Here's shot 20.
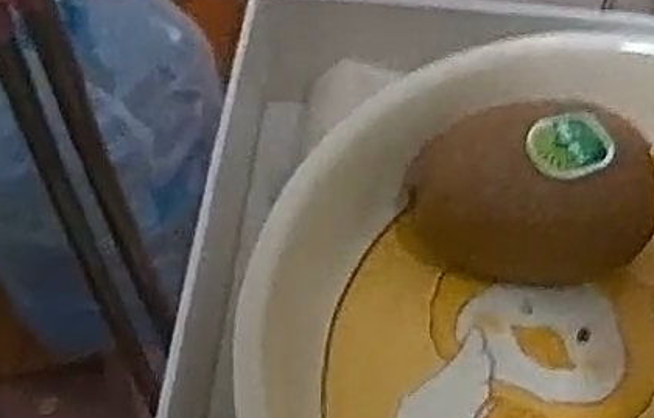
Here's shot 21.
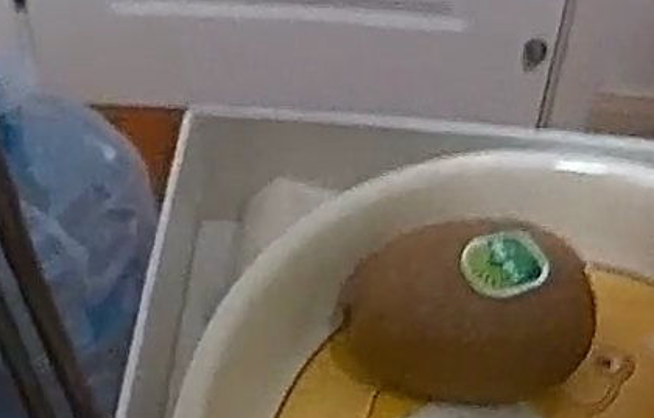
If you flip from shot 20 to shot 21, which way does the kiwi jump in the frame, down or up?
down
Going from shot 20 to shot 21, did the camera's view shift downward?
no
